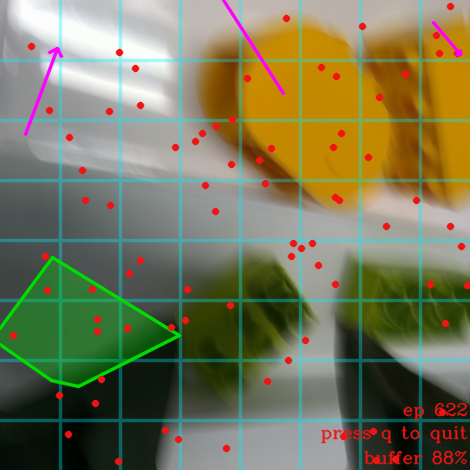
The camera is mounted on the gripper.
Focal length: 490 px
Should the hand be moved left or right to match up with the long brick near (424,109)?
right

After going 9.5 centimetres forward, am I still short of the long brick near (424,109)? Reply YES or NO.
NO

